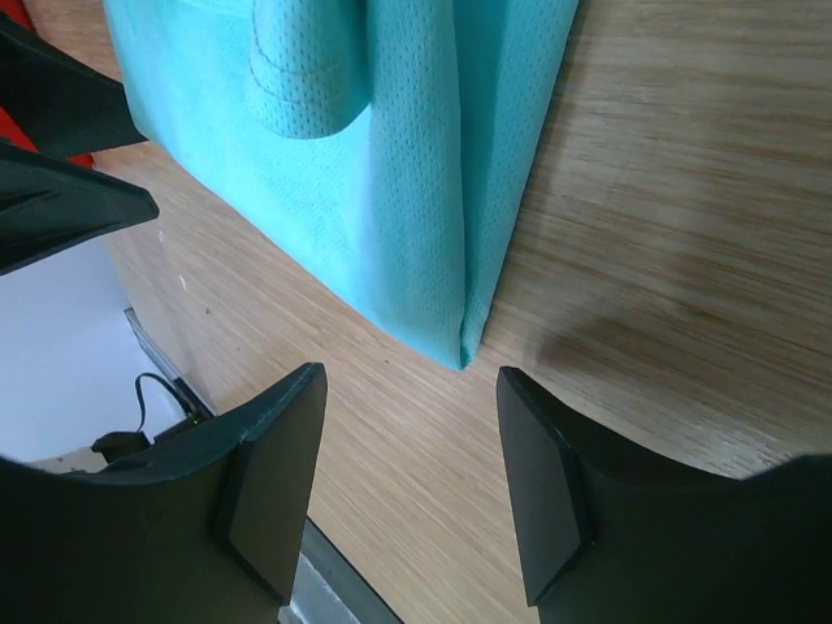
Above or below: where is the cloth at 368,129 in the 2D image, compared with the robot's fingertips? Above.
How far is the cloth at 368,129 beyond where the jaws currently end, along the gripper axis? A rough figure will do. 2 cm.
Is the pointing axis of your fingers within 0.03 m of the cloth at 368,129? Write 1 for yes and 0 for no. 0
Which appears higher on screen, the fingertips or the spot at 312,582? The fingertips.
